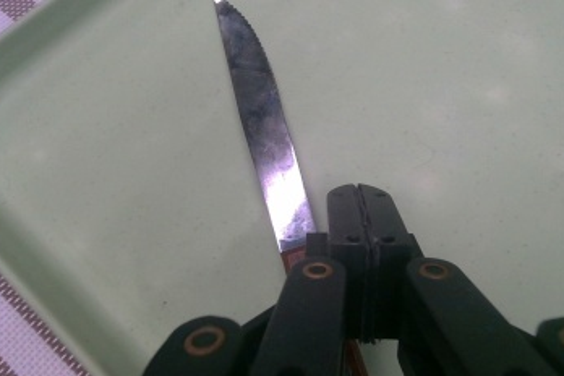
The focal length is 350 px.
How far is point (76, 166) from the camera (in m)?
0.12
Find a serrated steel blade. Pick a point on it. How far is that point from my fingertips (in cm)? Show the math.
Where the fingertips would meet: at (349, 218), depth ≈ 11.4 cm
Serrated steel blade: at (261, 122), depth ≈ 12.6 cm
Ahead = object depth − fingertip depth = 12.6 − 11.4 = 1.2 cm
Right of the fingertips ≈ -3.0 cm
Down from the fingertips ≈ -3.3 cm
Distance = √(ahead² + right² + down²) = √(1.2² + (-3.0)² + (-3.3)²) = 4.6 cm
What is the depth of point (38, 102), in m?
0.13
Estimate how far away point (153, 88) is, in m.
0.13
